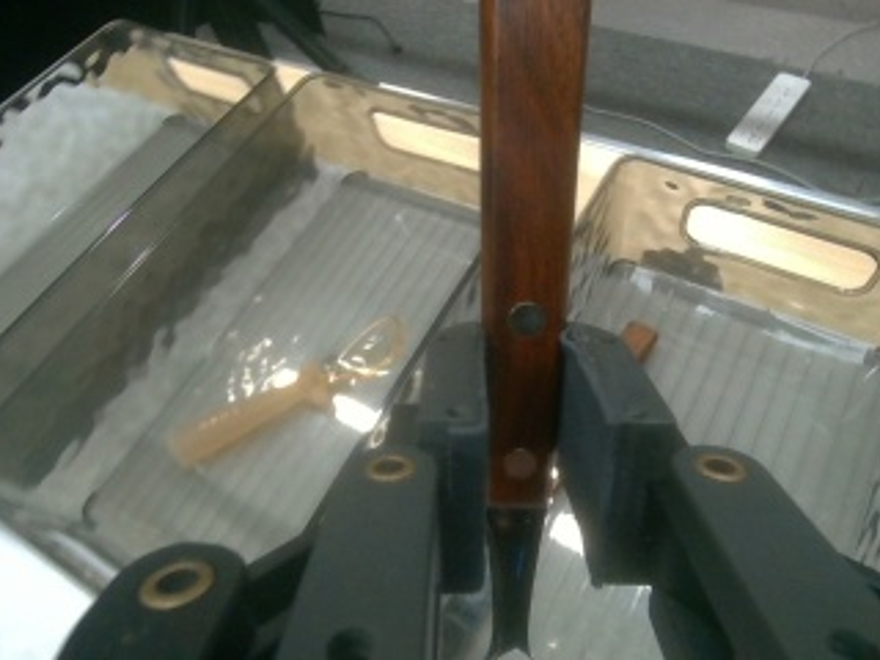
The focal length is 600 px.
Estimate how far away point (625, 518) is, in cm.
7.2
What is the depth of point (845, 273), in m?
0.26
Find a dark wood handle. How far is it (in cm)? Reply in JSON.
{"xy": [532, 53], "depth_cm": 7.4}
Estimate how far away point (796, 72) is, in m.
1.34
